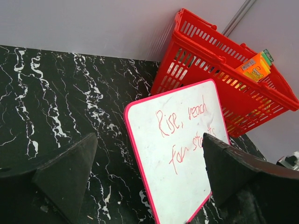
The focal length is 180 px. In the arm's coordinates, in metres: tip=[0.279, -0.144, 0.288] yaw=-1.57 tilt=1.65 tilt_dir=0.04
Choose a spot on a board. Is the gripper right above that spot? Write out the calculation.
Board: at (187, 177)
Spot straight below the gripper: (84, 223)
Error right in the picture ~ 0.183 m
Error up in the picture ~ 0.093 m
Picture right, in the arm's axes = (cos(yaw), sin(yaw)) = (cos(-1.57), sin(-1.57)) = (0.001, -1.000)
Picture up, in the arm's axes = (-sin(yaw), cos(yaw)) = (1.000, 0.001)
Move = error right * picture right + error up * picture up = 0.183 * (0.001, -1.000) + 0.093 * (1.000, 0.001) = (0.093, -0.183) m
Goal = tip + move = (0.279, -0.144) + (0.093, -0.183) = (0.372, -0.327) m
Length of the move = sqrt(0.093**2 + (-0.183)**2) = 0.205 m
Lined up (within 0.02 m)? 0.205 >= 0.02, so no
